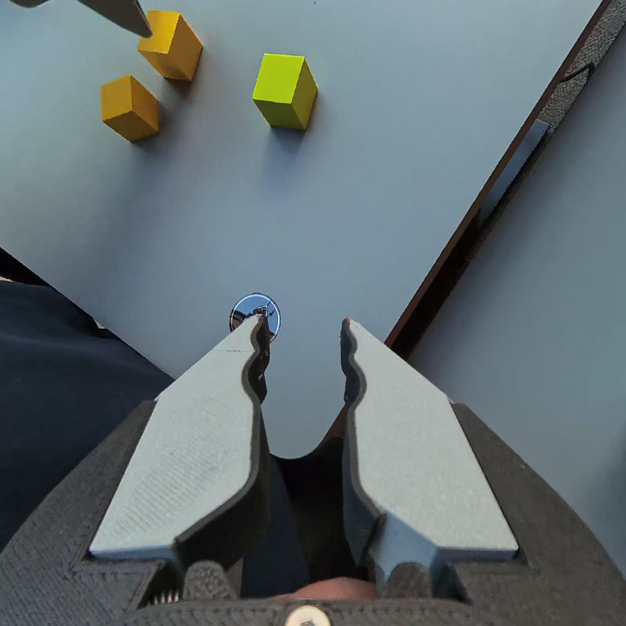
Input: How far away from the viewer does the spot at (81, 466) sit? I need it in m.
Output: About 0.073 m.
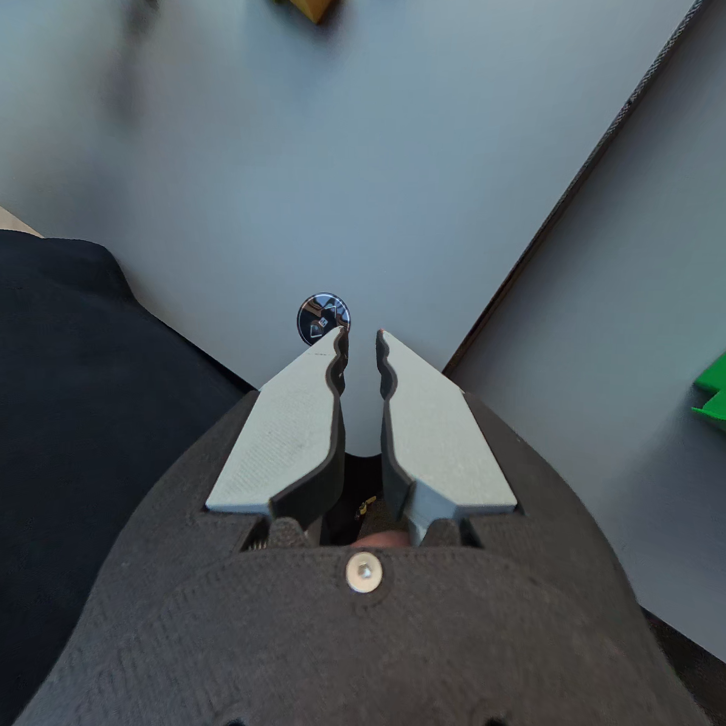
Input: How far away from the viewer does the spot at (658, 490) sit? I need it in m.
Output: About 0.210 m.
